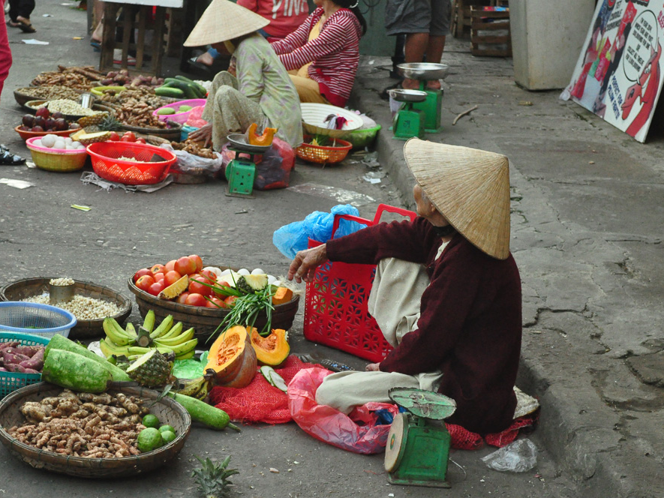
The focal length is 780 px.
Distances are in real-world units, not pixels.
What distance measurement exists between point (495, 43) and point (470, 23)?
5.39ft

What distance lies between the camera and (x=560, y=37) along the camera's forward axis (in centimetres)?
890

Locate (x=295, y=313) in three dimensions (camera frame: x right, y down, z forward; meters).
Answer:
(-0.18, 0.32, 3.91)

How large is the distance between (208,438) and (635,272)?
8.57ft

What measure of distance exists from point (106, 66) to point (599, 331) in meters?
7.72

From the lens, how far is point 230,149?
644 centimetres

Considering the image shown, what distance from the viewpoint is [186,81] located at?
866 cm

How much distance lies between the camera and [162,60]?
34.9ft

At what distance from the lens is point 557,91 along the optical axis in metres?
9.22

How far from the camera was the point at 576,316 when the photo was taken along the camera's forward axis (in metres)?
3.89

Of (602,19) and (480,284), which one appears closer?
(480,284)

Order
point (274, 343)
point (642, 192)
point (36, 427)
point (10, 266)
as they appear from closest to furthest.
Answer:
point (36, 427) → point (274, 343) → point (10, 266) → point (642, 192)

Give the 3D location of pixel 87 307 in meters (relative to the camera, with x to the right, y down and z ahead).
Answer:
(-1.20, 0.29, 3.81)

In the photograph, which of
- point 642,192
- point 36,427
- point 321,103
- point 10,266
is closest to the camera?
point 36,427

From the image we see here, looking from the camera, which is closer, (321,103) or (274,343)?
(274,343)

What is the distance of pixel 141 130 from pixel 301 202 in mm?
1710

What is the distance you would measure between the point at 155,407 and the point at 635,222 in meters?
3.54

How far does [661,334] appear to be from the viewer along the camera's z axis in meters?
3.69

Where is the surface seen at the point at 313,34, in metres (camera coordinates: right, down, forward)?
(-0.19, -2.21, 8.03)

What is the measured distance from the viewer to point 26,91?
25.7 ft

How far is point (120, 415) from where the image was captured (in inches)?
115

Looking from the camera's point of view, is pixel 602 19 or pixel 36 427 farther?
pixel 602 19

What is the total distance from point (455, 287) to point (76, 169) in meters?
4.34
